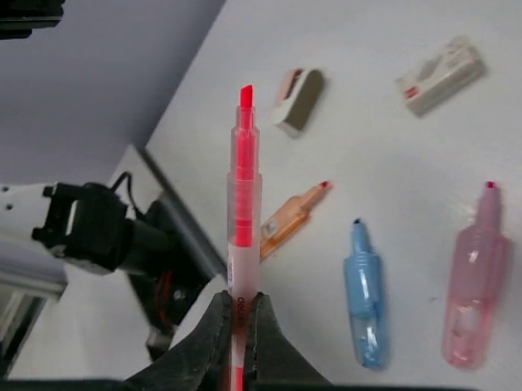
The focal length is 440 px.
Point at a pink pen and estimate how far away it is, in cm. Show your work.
Location: (480, 246)
Endpoints: (458, 367), (495, 184)
Size in the image = sqrt((495 - 458)^2 + (367 - 184)^2) = 187 px
Physical size: about 11.4 cm
Depth = focal length * physical size / size in the image = 440 * 11.4 / 187 = 26.8 cm
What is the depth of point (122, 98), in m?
0.699
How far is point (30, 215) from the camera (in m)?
0.430
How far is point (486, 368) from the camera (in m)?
0.246
